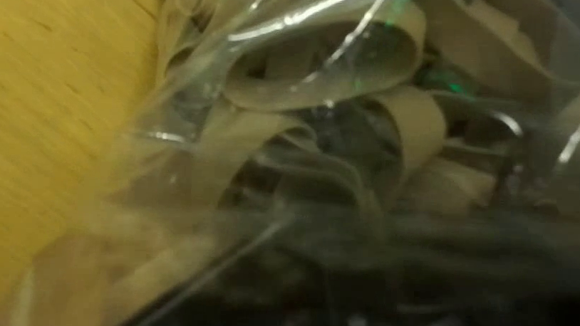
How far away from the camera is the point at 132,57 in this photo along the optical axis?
0.22 metres

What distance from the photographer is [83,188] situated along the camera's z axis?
23.0 centimetres

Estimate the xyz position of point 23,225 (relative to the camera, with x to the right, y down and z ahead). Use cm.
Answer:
(-12.1, 2.8, 23.2)

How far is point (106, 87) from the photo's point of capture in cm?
21.9

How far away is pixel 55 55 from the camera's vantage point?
0.681 feet

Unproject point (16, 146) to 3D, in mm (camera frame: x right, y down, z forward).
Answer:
(-117, -7, 218)

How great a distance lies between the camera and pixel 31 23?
0.657 ft

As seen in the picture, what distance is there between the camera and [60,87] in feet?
0.70

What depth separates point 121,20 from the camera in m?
0.21

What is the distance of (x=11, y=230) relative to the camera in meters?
0.23

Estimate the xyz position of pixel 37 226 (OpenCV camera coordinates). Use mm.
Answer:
(-116, 29, 235)

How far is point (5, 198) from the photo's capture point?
0.23 metres
